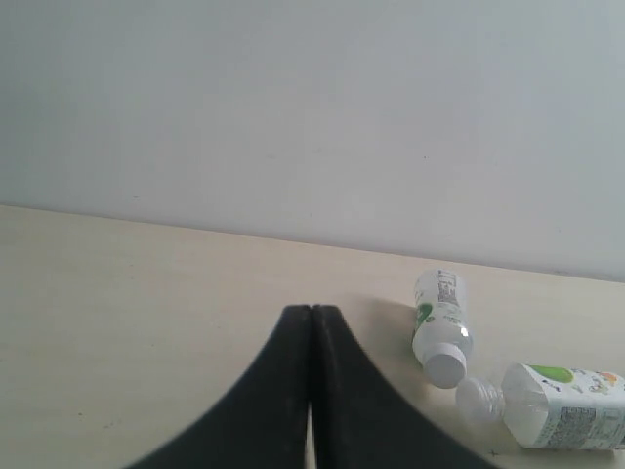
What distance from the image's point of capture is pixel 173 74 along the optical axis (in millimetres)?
615

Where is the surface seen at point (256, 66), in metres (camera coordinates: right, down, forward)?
(-0.071, -0.190, 0.626)

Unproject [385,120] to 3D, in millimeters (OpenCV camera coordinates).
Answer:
(106, -132, 689)

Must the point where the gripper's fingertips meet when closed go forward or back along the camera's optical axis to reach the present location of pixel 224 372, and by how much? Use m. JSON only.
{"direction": "forward", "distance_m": 0.317}

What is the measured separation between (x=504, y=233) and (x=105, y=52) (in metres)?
0.658

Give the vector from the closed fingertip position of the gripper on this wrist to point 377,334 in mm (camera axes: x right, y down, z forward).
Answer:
(74, 107, 429)

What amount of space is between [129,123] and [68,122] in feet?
0.240

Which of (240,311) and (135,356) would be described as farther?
(240,311)

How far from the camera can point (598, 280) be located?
2.849ft

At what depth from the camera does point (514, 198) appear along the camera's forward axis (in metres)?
0.785

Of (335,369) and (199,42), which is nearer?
(335,369)

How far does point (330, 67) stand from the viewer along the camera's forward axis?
0.643 m

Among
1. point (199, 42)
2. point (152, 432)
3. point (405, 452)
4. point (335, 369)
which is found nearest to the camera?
point (405, 452)

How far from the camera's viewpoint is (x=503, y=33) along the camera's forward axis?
663 mm

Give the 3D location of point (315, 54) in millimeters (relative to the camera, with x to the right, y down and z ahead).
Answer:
(7, -208, 632)

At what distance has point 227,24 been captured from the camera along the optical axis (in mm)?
599

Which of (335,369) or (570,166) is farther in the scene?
(570,166)

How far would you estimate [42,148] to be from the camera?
0.629m

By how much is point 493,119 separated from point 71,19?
1.895 ft

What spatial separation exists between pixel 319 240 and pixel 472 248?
0.266 meters

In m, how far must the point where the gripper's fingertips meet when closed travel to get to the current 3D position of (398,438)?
0.055

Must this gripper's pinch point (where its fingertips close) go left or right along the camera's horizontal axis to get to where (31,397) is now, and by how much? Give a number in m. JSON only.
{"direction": "left", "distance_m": 0.213}

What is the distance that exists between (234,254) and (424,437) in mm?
599

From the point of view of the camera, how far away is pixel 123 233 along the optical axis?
2.095 ft

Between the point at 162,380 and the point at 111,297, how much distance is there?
0.135 m

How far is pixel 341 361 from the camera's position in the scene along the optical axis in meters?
0.088

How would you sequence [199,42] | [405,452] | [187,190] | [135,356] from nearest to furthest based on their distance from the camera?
[405,452], [135,356], [199,42], [187,190]
